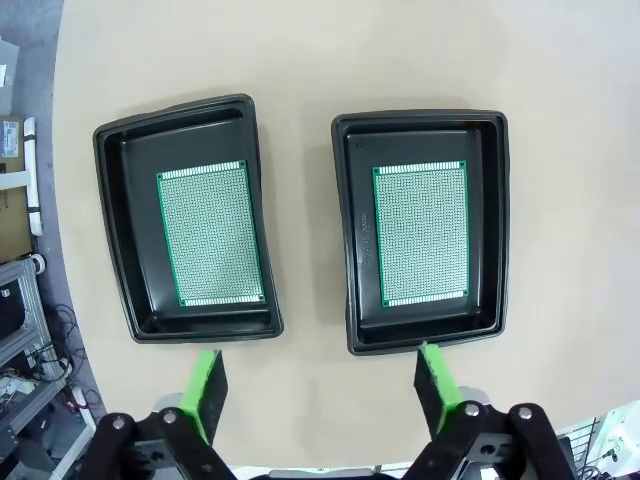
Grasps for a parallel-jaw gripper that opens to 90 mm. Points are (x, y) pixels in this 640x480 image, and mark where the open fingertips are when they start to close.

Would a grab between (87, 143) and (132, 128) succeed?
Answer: No

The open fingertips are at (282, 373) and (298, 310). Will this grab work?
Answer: No

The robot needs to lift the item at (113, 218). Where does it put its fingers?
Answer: [[196, 226], [281, 216]]

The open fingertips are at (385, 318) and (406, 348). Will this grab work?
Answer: No

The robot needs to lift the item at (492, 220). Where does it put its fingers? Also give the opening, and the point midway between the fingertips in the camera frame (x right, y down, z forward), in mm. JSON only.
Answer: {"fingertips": [[329, 284], [374, 277]], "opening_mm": 38, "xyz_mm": [26, 30, 298]}

